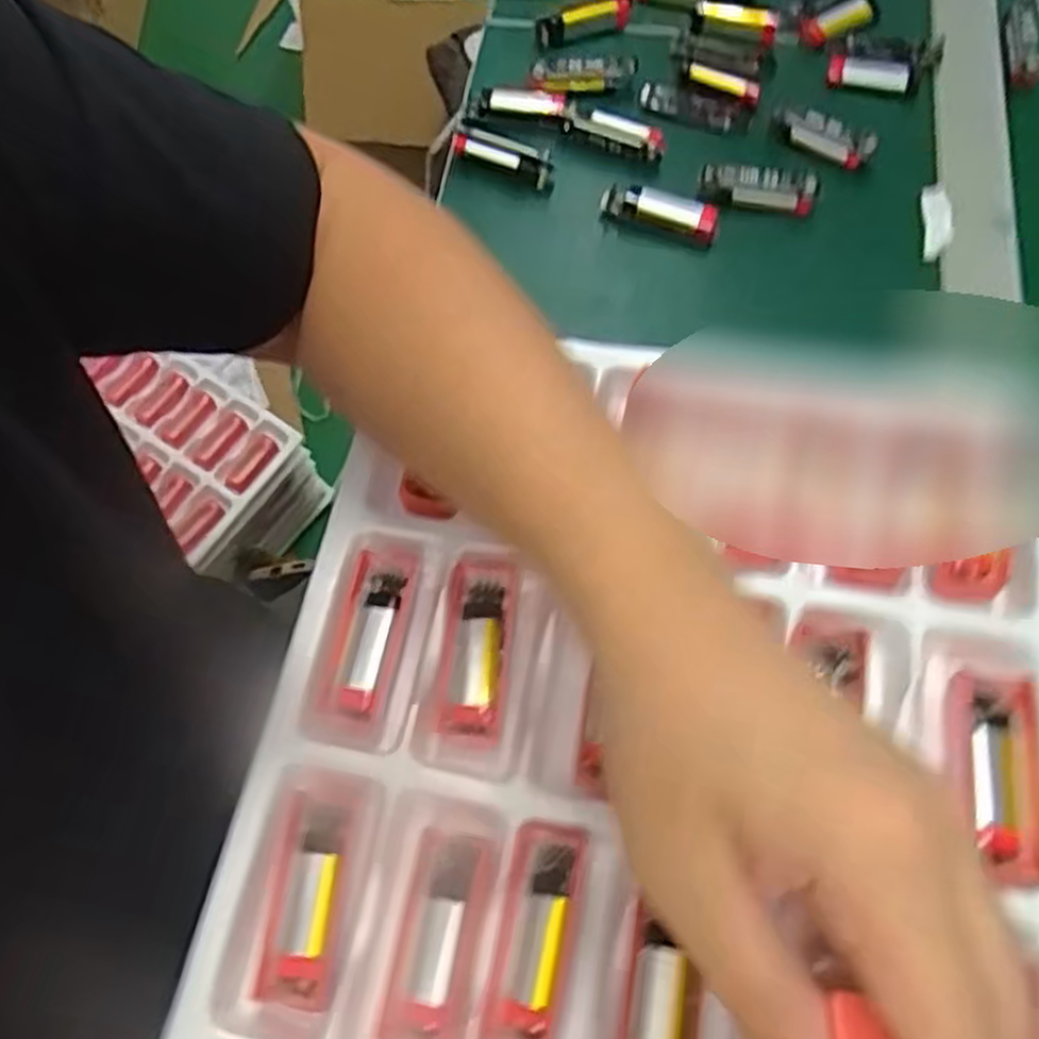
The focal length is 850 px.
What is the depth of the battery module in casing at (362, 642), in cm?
37.4
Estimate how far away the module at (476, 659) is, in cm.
36.9
